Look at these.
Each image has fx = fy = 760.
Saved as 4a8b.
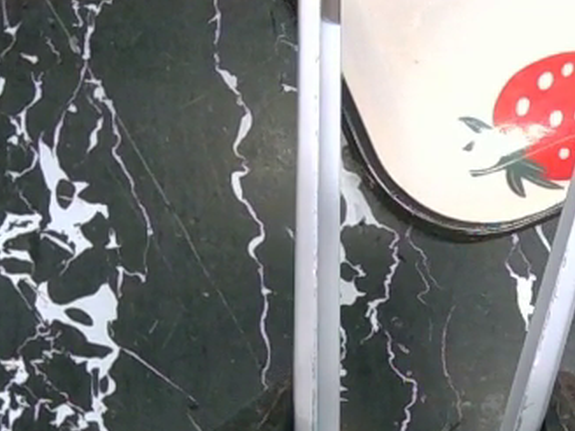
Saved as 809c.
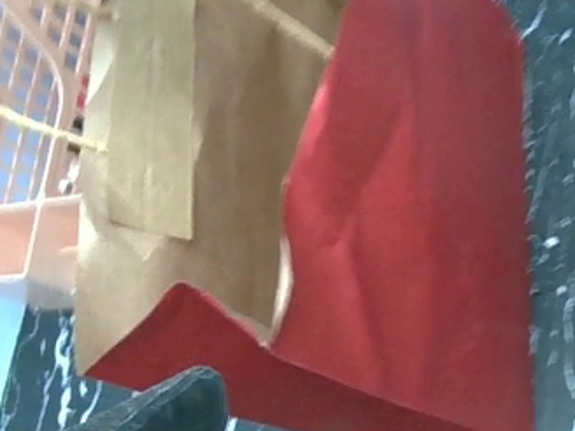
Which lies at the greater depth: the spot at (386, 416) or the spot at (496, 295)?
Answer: the spot at (496, 295)
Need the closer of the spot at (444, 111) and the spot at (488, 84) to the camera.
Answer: the spot at (444, 111)
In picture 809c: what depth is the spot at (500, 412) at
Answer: 42.0 cm
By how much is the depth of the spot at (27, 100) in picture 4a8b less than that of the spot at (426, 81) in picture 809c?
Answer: 8.3 cm
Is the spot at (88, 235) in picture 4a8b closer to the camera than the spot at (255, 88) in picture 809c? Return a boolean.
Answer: true
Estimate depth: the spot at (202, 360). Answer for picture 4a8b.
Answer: 28.2 cm
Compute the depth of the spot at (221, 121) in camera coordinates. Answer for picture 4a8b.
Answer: 28.1 cm
